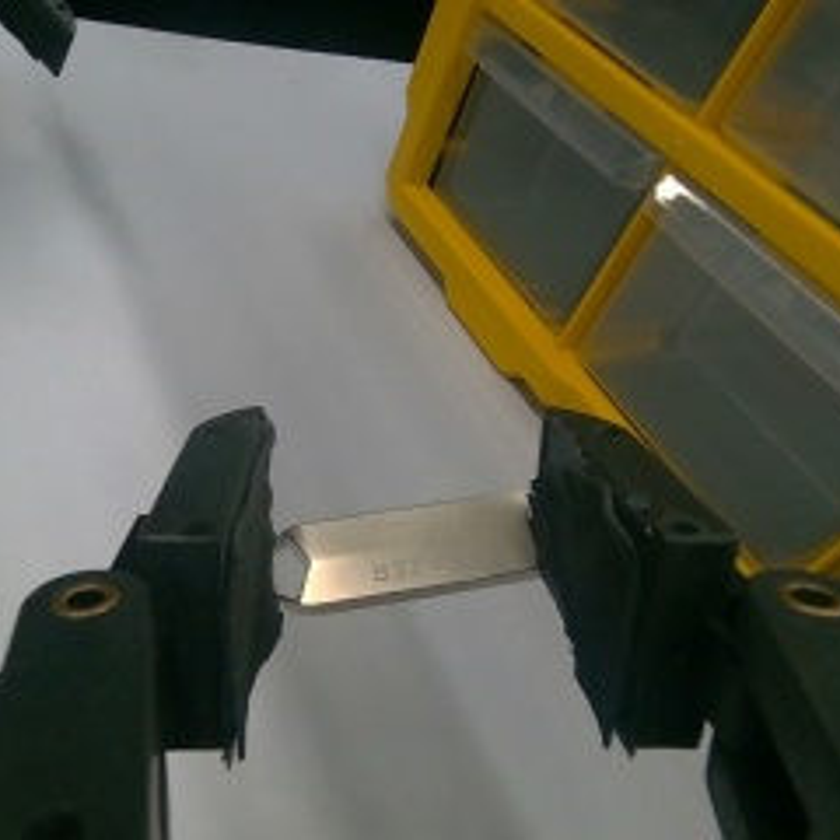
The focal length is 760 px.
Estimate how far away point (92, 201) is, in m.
0.330
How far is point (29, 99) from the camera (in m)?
0.371
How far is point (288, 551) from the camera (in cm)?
8.8
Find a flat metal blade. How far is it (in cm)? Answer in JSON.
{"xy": [407, 547], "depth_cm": 9.0}
